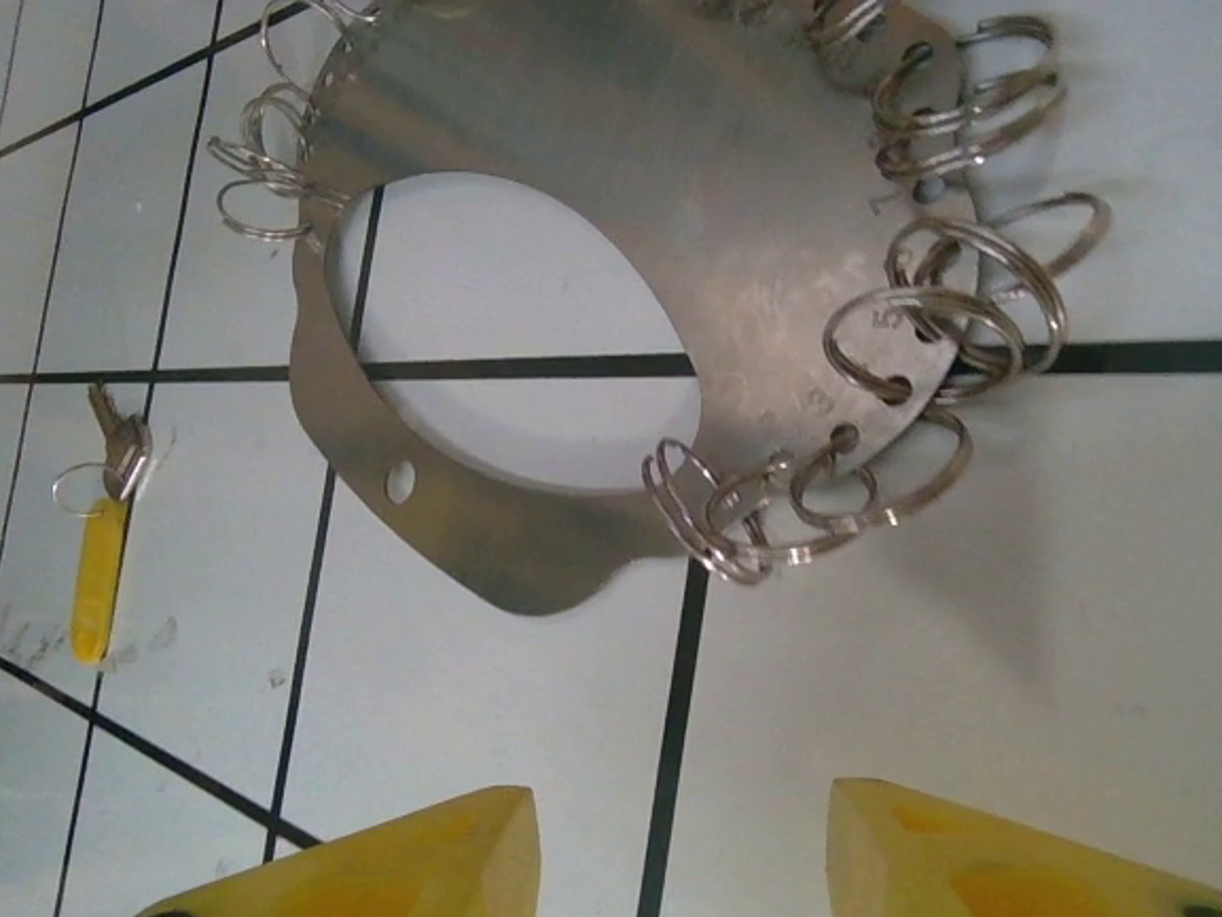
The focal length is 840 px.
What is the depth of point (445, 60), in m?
0.179
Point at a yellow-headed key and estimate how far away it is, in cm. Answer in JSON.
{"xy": [102, 538], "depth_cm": 24.4}
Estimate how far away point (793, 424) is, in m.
0.119
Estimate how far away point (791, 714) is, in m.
0.113
